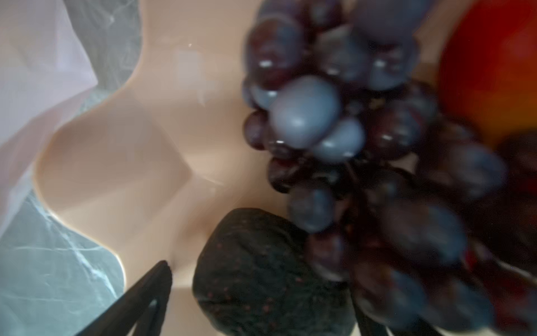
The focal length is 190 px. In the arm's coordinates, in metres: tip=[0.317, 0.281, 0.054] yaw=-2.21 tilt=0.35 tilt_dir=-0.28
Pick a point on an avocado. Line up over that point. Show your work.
Avocado: at (262, 276)
Going straight down, the gripper lands at: (264, 271)
Offset right in the image ≈ 0.002 m
Offset up in the image ≈ 0.014 m (as if seen from straight overhead; perspective puts the point's pixel below the landing spot)
Image right, in the arm's axes = (cos(yaw), sin(yaw)) = (cos(-2.21), sin(-2.21)) = (-0.597, -0.803)
Image up, in the arm's axes = (-sin(yaw), cos(yaw)) = (0.803, -0.597)
Move = offset right · image right + offset up · image up = 0.002 · (-0.597, -0.803) + 0.014 · (0.803, -0.597) = (0.010, -0.010) m
New position = tip + move = (0.317, 0.281) + (0.010, -0.010) = (0.327, 0.271) m
Distance to move = √(0.010² + (-0.010)²) = 0.014 m
Lined up before the move (within 0.02 m)? 0.014 < 0.02, so yes
